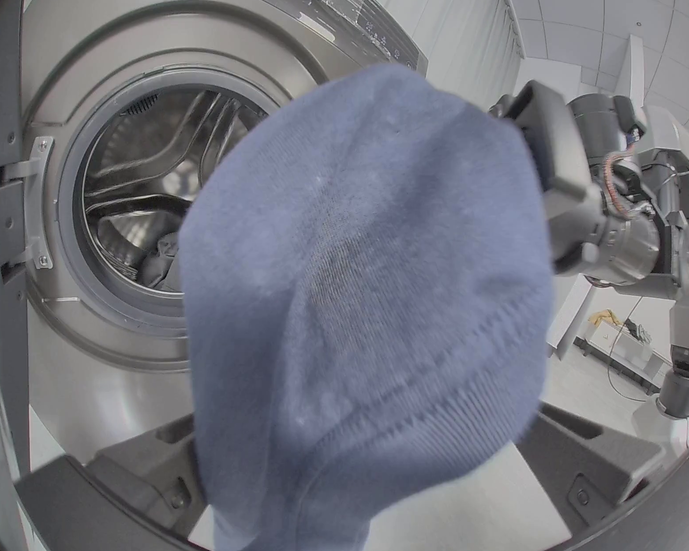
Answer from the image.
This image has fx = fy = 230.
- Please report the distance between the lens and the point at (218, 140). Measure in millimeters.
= 435
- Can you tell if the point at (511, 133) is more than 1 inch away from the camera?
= yes
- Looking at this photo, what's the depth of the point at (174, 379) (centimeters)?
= 29.6
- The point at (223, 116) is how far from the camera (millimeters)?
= 421
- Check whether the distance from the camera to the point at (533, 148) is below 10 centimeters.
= yes
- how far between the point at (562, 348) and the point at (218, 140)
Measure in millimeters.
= 2143
